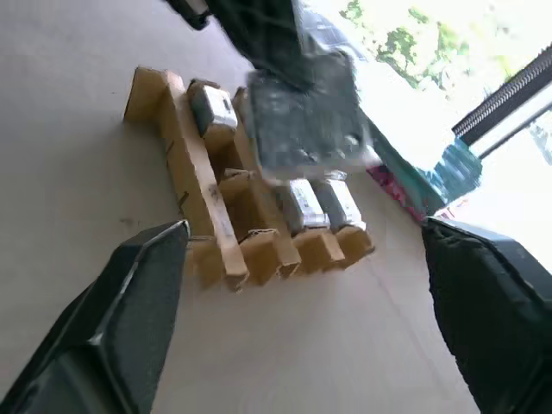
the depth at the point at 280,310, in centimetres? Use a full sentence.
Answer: The distance between the lens and the point at 280,310 is 25.7 cm.
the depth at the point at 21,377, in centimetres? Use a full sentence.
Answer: The distance between the lens and the point at 21,377 is 5.5 cm.
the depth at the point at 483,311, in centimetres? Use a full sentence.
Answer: The distance between the lens and the point at 483,311 is 6.9 cm.
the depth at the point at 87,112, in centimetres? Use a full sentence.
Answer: The distance between the lens and the point at 87,112 is 26.2 cm.
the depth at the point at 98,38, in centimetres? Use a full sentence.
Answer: The distance between the lens and the point at 98,38 is 31.4 cm.
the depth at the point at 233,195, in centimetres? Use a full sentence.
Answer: The distance between the lens and the point at 233,195 is 25.9 cm.
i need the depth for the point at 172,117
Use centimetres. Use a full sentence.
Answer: The camera depth at the point at 172,117 is 26.3 cm.
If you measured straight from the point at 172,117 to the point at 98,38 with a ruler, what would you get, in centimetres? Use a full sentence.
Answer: Measured point to point, the point at 172,117 and the point at 98,38 are 13.2 cm apart.
